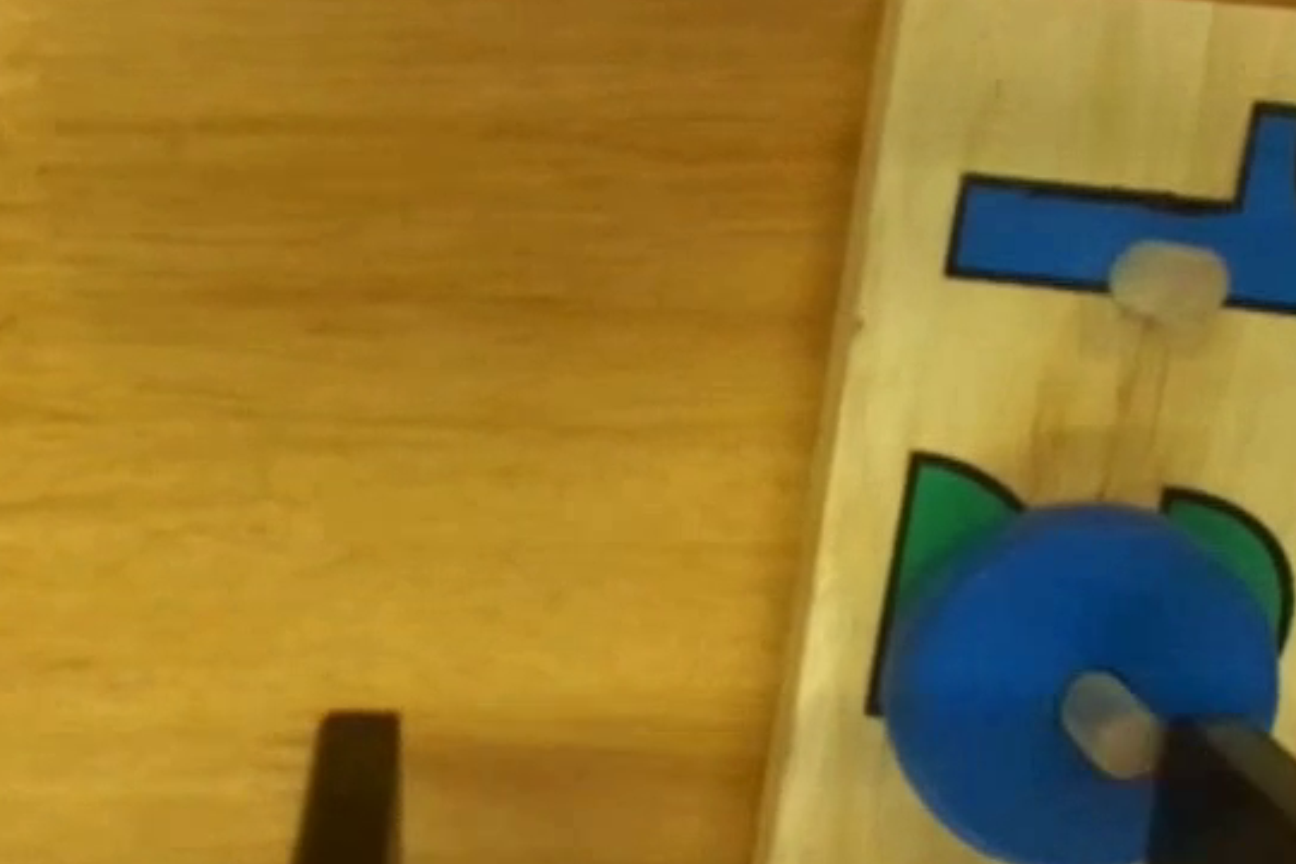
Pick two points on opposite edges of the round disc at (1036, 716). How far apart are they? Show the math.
Real size ≈ 3.8 cm
Edges: (939, 820), (1198, 546)
Size in pixels = √((1198 - 939)² + (820 - 546)²) = 377 px
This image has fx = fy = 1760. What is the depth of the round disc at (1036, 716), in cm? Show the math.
Distance from the camera = focal length × real size / size in pixels = 1760 × 3.8 / 377 = 17.7 cm
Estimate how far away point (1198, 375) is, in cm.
18.3
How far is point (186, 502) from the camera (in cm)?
19.4
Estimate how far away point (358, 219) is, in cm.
18.5
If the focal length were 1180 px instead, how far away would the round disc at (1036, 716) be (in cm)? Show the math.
Distance from the camera = focal length × real size / size in pixels = 1180 × 3.8 / 377 = 11.9 cm
